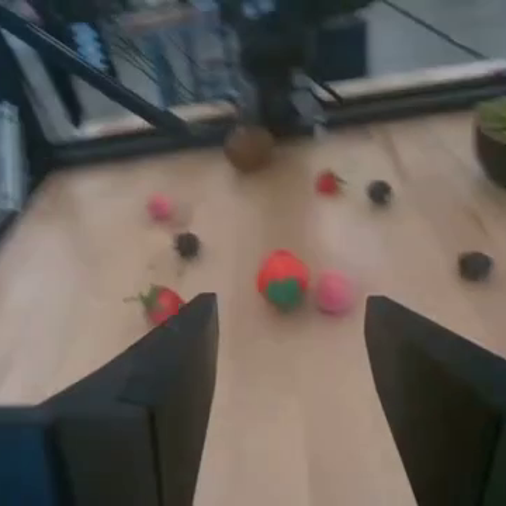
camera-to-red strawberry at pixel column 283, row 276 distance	350 millimeters
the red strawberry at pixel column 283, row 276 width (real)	46 millimeters
